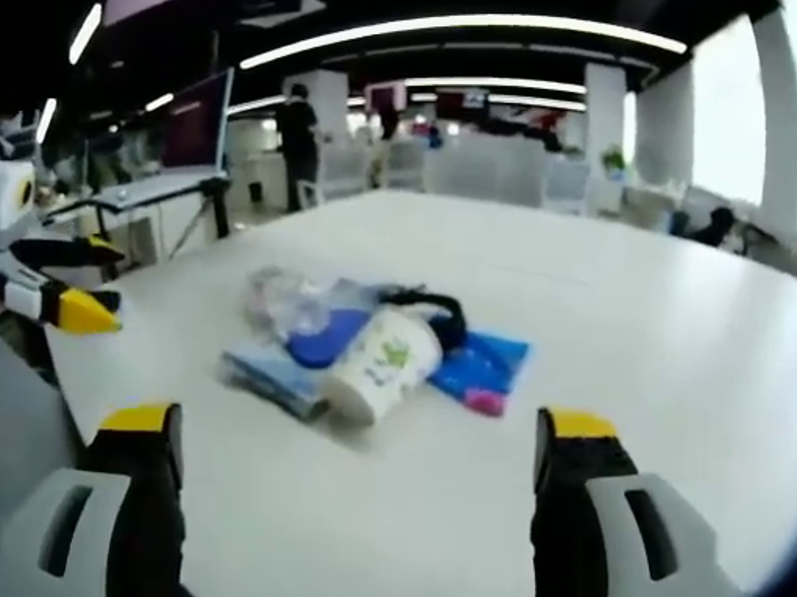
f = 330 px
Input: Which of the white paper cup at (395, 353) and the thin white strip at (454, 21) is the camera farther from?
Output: the thin white strip
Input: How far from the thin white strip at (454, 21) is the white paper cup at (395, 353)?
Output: roughly 4.29m
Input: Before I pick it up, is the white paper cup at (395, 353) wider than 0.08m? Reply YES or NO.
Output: NO
